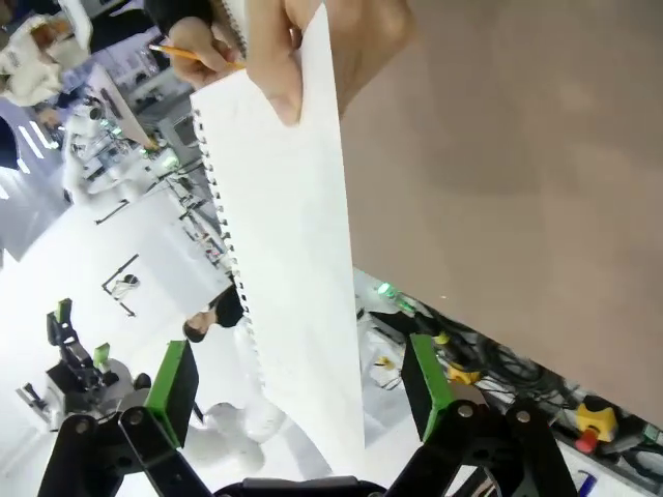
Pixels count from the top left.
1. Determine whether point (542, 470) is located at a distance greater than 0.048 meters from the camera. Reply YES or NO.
YES
